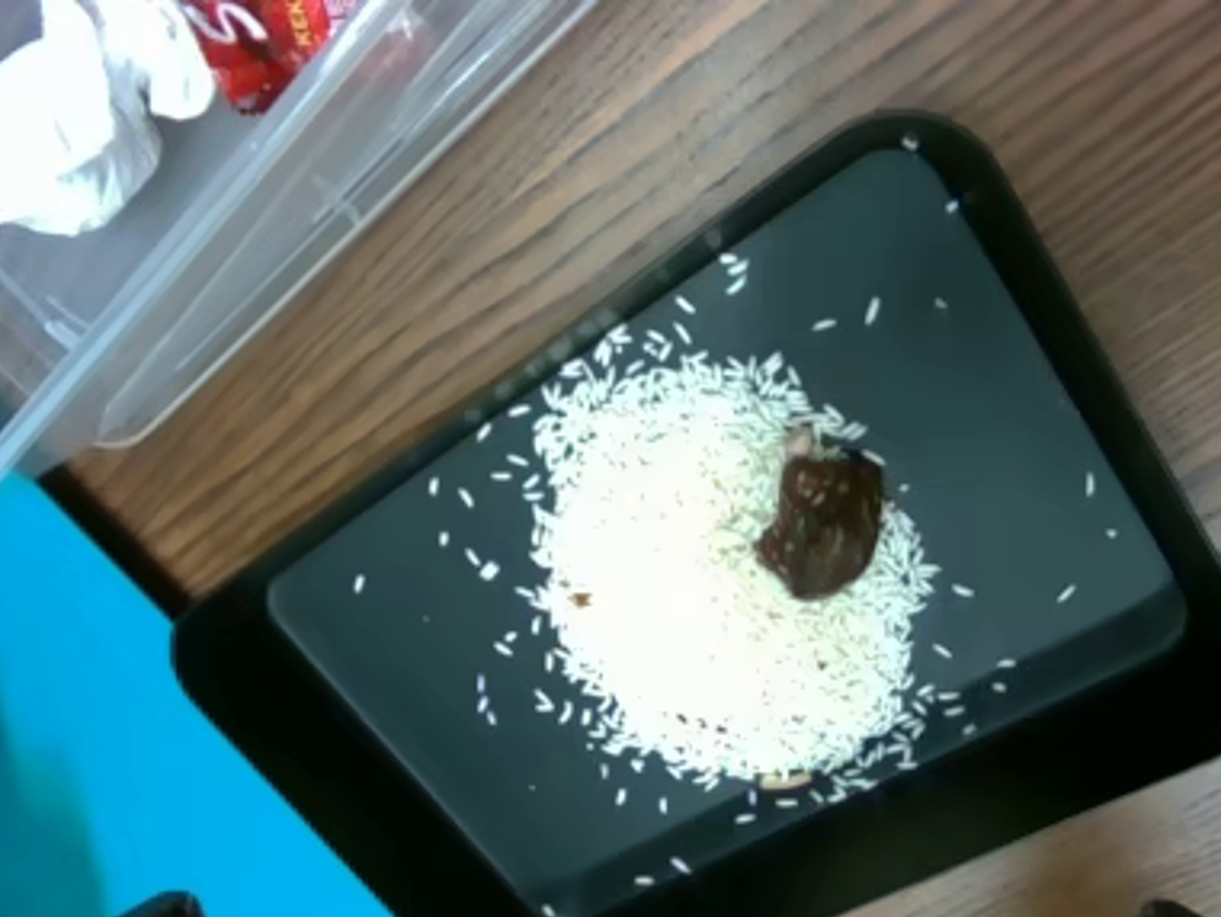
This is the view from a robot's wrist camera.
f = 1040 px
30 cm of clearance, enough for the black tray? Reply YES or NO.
YES

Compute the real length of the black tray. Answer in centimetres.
27 cm

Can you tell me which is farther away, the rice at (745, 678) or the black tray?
the black tray

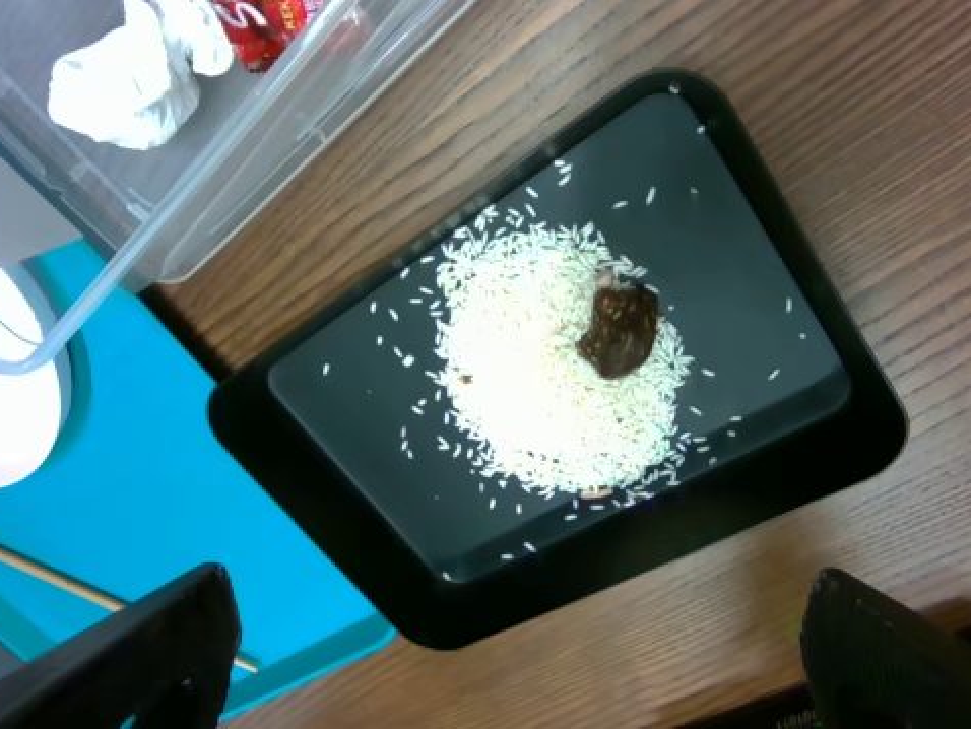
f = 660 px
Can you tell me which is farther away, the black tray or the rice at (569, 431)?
the black tray

